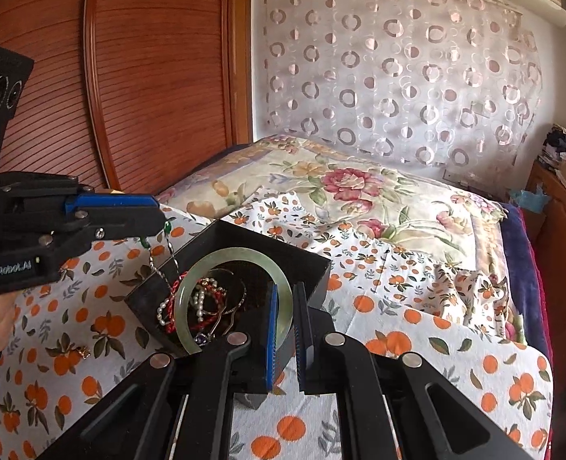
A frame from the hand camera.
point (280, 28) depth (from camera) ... 157 centimetres
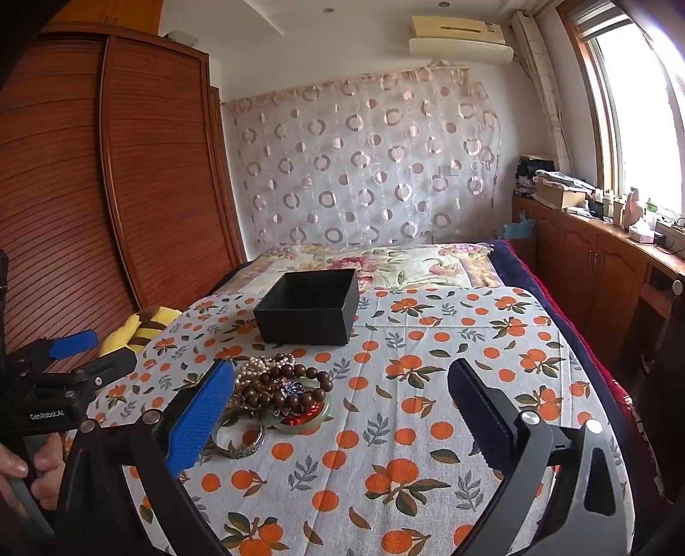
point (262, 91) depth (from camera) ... 181 centimetres
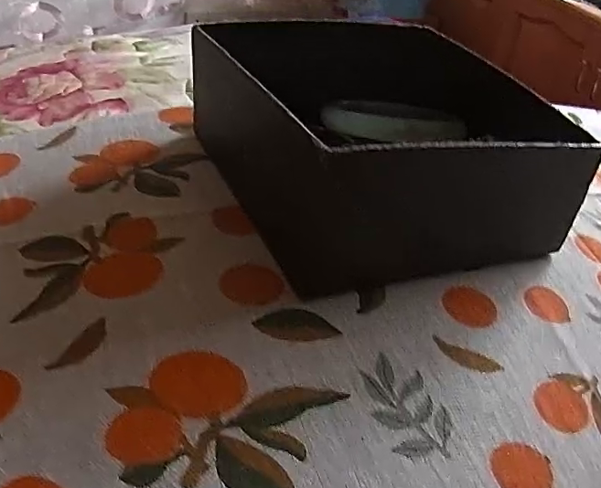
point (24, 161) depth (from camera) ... 24 centimetres
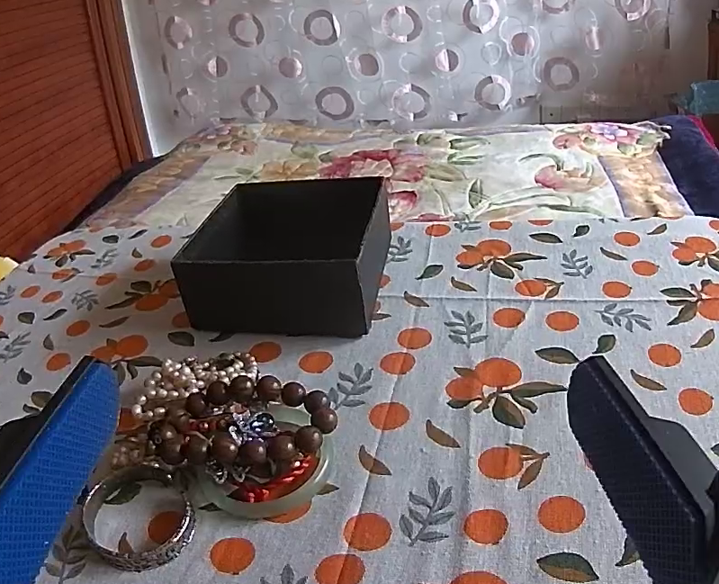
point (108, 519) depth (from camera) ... 25 centimetres
